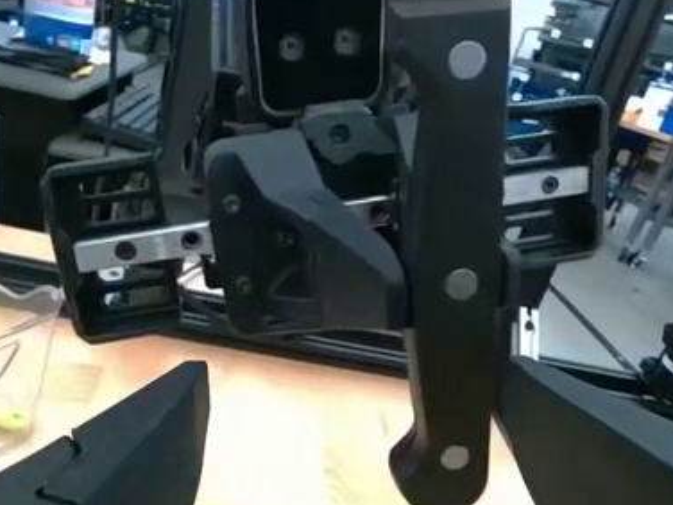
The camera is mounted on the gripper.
Query: Using depth, how far is pixel column 283, row 457 from pixel column 195, row 20 (cm)? Round it. Say it as you would aloud.
Result: thirty-five centimetres
Query: Can you tell me whether pixel column 469, row 120 or pixel column 195, row 20 is closer to the camera?
Result: pixel column 469, row 120
Query: Identify whichever of pixel column 502, row 400 and pixel column 106, row 199 lies farther from the camera.
Result: pixel column 106, row 199
Query: Find the distance between pixel column 228, row 228 and the camera. In cm, please. Round it. Say it as you would aloud.
Result: sixteen centimetres
Query: Guess how far pixel column 251, row 212 is from the lens. In cm, please. Round it. Say it as you would aloud.
Result: sixteen centimetres
Query: Please estimate how far pixel column 228, row 228 lies from pixel column 502, row 400. In cm, please. Round it. Say it as you would aloud.
Result: nine centimetres
Query: What is the distance between the camera and pixel column 283, row 457 (cm)? Round it. Say it as you would aloud.
Result: forty-three centimetres
Query: need distance pixel column 251, row 212 to pixel column 469, row 120
In cm, please. Round it. Say it as you would aloud.
Result: seven centimetres
